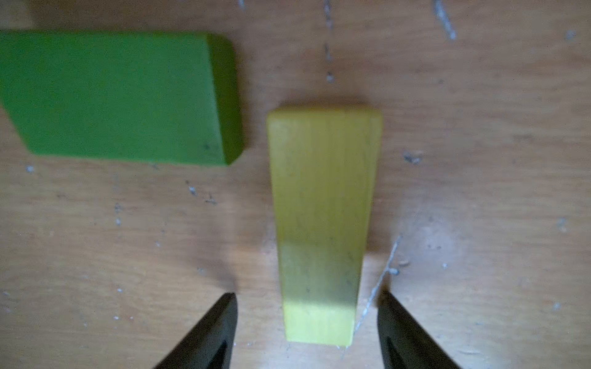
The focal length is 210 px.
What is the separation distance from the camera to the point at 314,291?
77 mm

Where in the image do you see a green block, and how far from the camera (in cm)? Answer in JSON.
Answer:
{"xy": [122, 99], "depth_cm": 5.1}

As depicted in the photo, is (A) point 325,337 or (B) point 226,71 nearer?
(B) point 226,71

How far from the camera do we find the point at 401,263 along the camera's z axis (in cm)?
8.3

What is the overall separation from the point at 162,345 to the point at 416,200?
0.156m

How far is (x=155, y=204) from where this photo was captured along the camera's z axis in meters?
0.079

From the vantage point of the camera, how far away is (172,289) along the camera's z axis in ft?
0.325

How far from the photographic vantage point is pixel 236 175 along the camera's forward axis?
71 mm

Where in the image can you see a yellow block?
[322,208]

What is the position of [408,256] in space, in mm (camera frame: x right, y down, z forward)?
(41, 26, 81)

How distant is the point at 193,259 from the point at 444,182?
101 mm

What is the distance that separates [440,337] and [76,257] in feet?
0.574

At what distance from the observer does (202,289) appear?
98mm

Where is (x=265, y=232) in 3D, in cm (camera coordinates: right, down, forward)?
(-1.4, 1.7, 8.1)

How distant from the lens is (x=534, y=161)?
0.206 ft

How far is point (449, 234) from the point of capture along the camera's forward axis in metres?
0.076

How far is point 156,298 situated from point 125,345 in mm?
55
